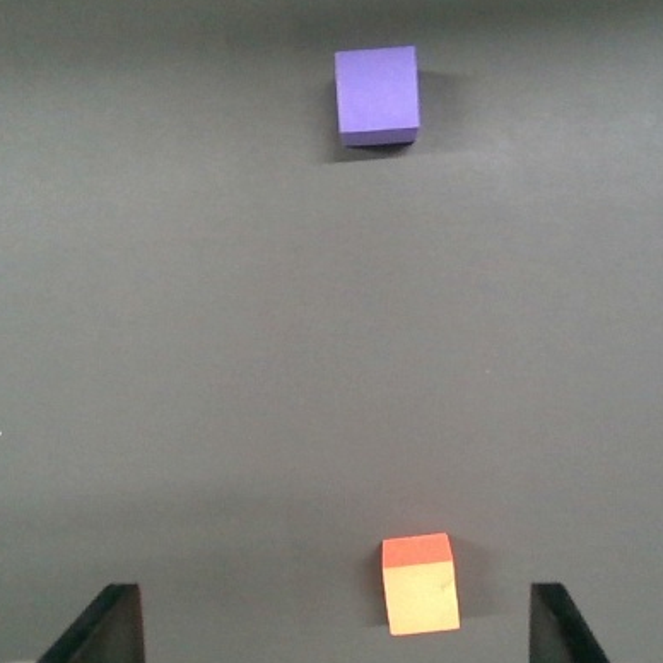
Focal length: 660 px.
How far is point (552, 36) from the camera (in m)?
0.549
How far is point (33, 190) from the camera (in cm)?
58.0
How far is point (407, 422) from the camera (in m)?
0.604
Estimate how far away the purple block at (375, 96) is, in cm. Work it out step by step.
True size: about 6.2 cm
Edge pixels: (336, 99), (417, 94)
Size in pixels = sqrt((417 - 336)^2 + (99 - 94)^2) = 81 px
Depth = focal length * true size / size in pixels = 660 * 6.2 / 81 = 50.5 cm
